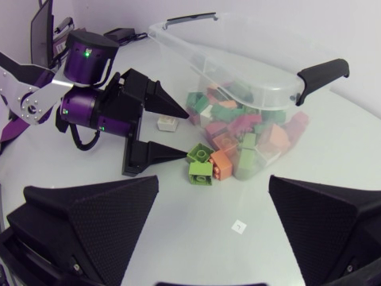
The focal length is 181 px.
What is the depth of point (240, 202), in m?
0.239
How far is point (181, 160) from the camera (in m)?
0.289
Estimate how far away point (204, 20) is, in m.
0.344
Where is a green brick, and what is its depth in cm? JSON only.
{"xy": [201, 153], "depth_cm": 27.5}
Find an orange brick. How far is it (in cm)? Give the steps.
Pixel: (221, 164)
Edge pixels: (218, 150), (224, 178)
Size in the image = √((224 - 218)² + (178 - 150)²) = 29 px
Physical size ≈ 4.3 cm
Depth = focal length × physical size / size in the image = 181 × 4.3 / 29 = 26.8 cm
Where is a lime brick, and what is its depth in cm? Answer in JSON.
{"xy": [201, 172], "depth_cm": 24.0}
